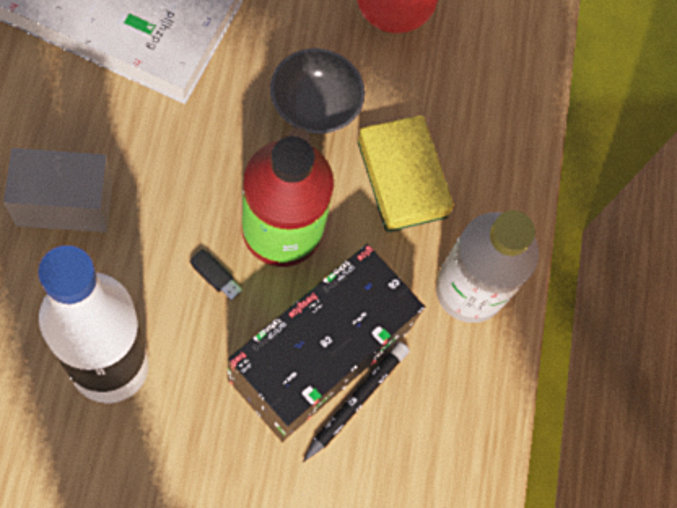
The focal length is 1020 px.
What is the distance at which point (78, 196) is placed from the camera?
78.3 cm

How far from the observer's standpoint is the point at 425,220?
851 millimetres

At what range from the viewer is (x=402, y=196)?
0.837 meters

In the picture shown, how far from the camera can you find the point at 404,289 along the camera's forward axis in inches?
29.91

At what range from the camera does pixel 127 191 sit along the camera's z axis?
84.1 centimetres

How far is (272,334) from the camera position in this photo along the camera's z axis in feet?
2.420

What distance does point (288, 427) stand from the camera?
72.6 centimetres

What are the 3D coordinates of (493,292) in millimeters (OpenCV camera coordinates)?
(116, 29, 756)

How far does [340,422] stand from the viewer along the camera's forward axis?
0.785m
